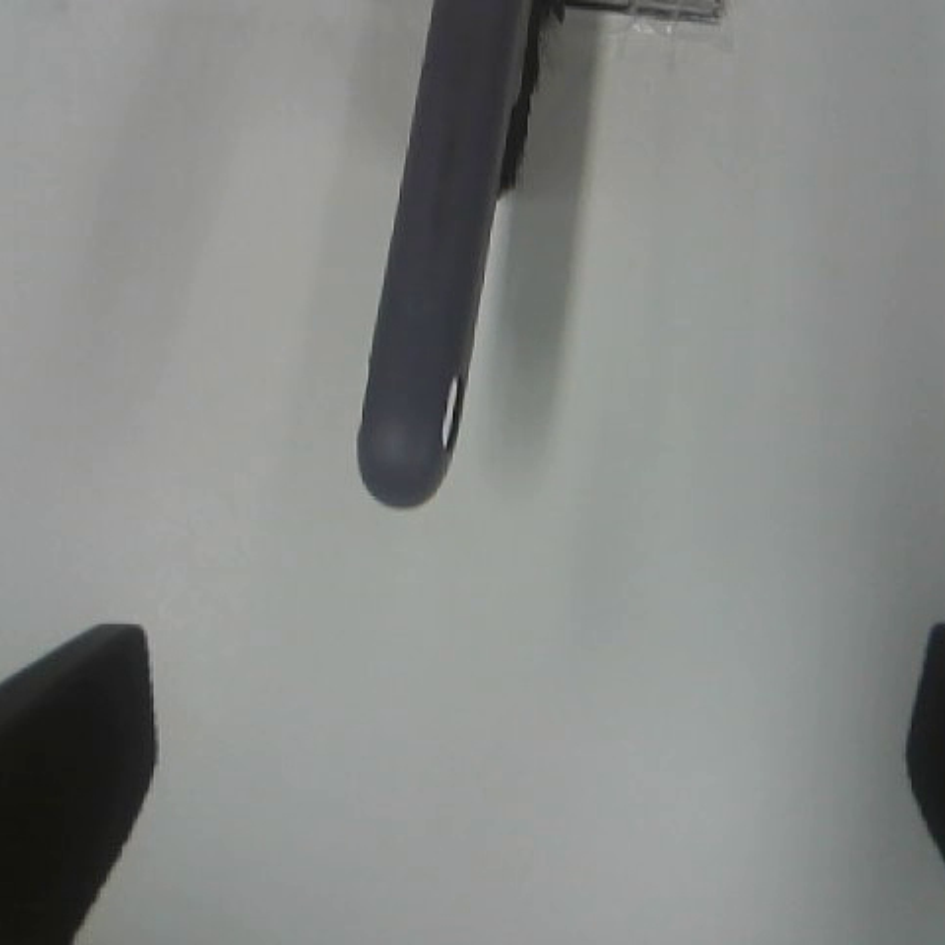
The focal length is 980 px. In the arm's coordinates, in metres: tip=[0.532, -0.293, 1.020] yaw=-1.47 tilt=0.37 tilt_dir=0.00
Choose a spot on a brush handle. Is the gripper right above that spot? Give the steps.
Brush handle: at (475, 54)
Spot straight below the gripper: (490, 520)
Error right in the picture ≈ -0.007 m
Error up in the picture ≈ 0.144 m
Picture right, in the arm's axes = (cos(yaw), sin(yaw)) = (cos(-1.47), sin(-1.47)) = (0.101, -0.995)
Picture up, in the arm's axes = (-sin(yaw), cos(yaw)) = (0.995, 0.101)
Move = error right × picture right + error up × picture up = -0.007 × (0.101, -0.995) + 0.144 × (0.995, 0.101) = (0.143, 0.022) m
Goal = tip + move = (0.532, -0.293) + (0.143, 0.022) = (0.675, -0.271) m
Distance to move = √(0.143² + 0.022²) = 0.145 m
Lined up (within 0.02 m)? 0.145 ≥ 0.02, so no
